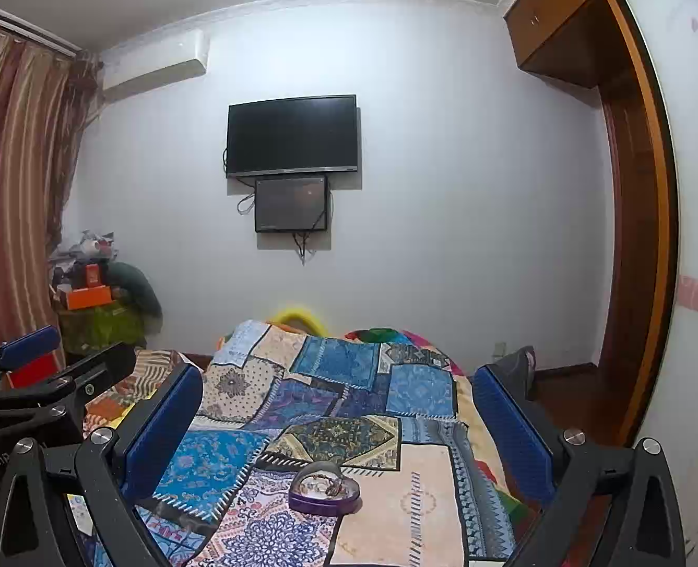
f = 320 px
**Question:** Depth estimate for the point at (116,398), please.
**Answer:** It's about 87.2 centimetres away.

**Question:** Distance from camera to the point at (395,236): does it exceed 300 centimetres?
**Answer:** Nope

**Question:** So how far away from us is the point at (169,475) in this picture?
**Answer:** Around 41.9 centimetres.

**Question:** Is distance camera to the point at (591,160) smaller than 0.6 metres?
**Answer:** Nope

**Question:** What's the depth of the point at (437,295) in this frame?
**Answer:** I'd estimate 178.5 centimetres.

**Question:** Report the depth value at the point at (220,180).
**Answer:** 171.0 centimetres.

